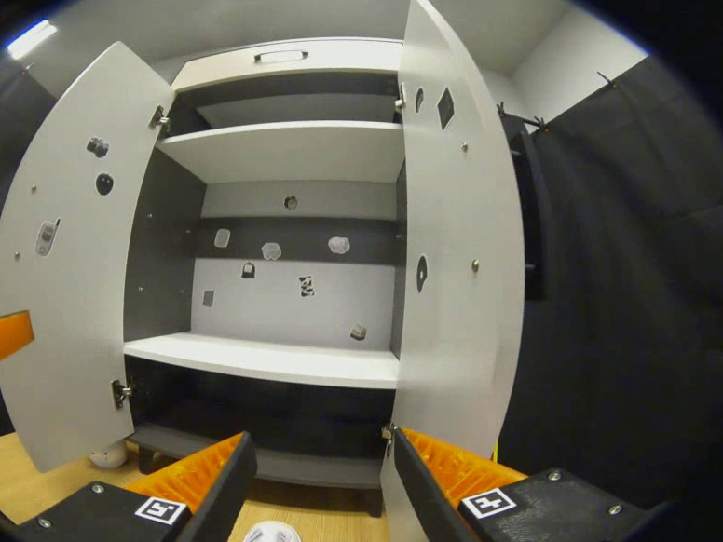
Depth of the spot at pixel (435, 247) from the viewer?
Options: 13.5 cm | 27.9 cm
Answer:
27.9 cm
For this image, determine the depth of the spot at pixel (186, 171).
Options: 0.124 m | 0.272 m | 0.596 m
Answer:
0.596 m
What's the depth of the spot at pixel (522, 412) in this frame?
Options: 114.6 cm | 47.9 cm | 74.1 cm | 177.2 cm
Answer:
74.1 cm
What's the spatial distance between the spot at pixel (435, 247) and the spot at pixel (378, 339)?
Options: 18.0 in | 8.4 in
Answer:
18.0 in
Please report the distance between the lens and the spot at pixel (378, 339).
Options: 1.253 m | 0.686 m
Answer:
0.686 m
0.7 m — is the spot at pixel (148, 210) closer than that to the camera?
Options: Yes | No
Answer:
Yes
